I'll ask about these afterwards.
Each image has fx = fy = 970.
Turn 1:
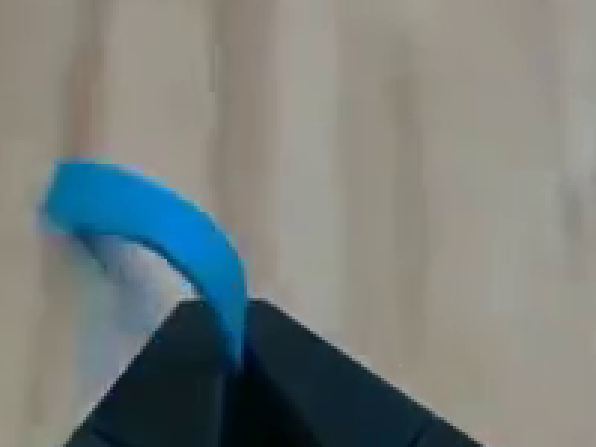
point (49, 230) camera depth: 0.27 m
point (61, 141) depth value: 0.28 m
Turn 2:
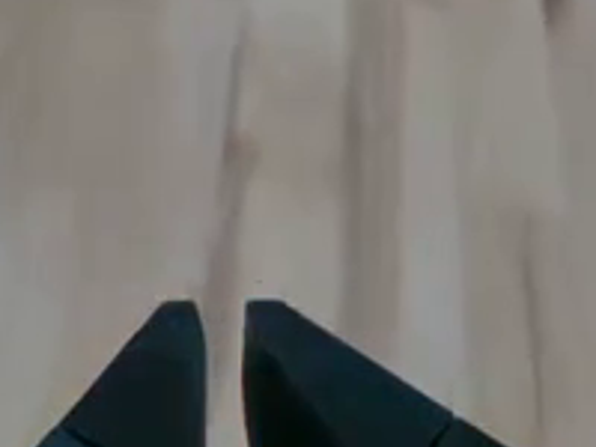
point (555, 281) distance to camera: 0.38 m
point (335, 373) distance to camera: 0.09 m
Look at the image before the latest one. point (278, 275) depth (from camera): 0.30 m
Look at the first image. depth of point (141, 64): 0.31 m
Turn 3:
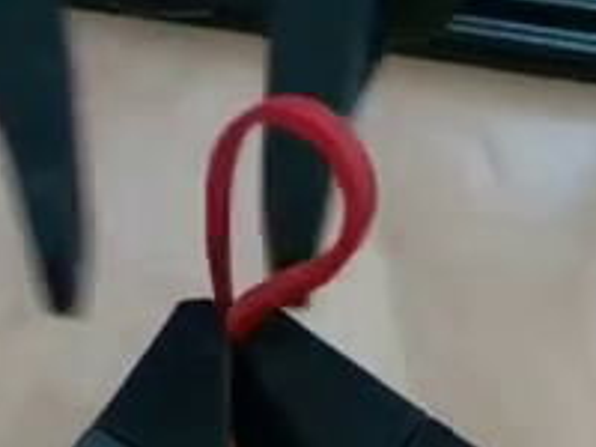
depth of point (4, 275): 0.34 m
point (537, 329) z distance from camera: 0.38 m
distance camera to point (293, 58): 0.12 m
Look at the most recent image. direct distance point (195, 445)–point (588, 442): 0.30 m
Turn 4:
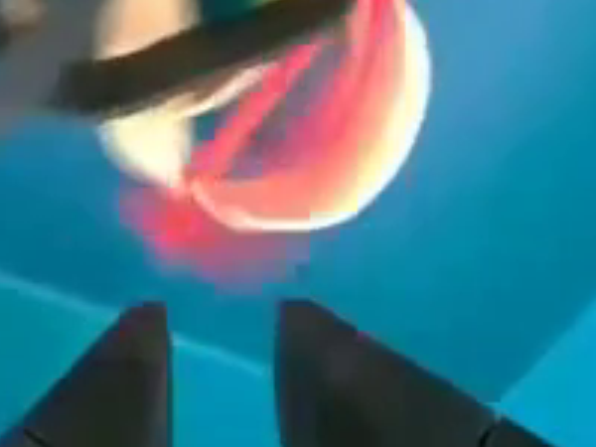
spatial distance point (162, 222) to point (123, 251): 0.01 m
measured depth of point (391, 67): 0.16 m
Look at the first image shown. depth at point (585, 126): 0.38 m
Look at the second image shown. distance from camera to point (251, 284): 0.35 m
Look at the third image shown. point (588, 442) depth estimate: 0.34 m
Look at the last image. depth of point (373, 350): 0.09 m
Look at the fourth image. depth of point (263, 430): 0.22 m
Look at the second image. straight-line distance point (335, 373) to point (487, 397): 0.27 m
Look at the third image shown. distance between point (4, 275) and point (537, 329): 0.20 m
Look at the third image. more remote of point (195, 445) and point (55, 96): point (55, 96)
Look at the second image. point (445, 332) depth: 0.36 m
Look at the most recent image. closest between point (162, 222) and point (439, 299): point (162, 222)
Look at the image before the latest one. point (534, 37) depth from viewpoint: 0.55 m
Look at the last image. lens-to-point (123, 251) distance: 0.20 m
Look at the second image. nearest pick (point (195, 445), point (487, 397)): point (195, 445)
